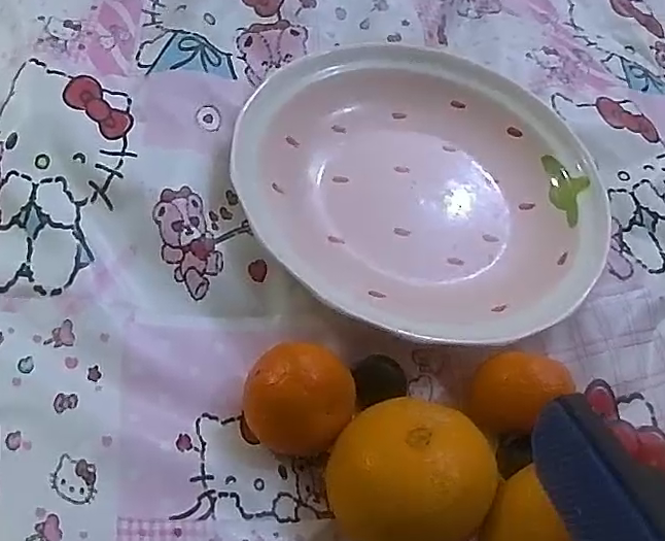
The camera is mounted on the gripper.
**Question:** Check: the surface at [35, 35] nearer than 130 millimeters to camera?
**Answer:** No.

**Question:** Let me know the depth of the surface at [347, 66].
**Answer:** 355 millimeters.

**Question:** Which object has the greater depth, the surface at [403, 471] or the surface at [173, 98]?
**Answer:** The surface at [173, 98].

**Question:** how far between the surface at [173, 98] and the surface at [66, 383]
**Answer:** 168 millimeters.

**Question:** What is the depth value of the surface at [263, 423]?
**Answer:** 227 millimeters.

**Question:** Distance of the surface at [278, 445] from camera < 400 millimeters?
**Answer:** Yes.

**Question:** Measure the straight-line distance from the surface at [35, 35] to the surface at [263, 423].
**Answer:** 250 millimeters.

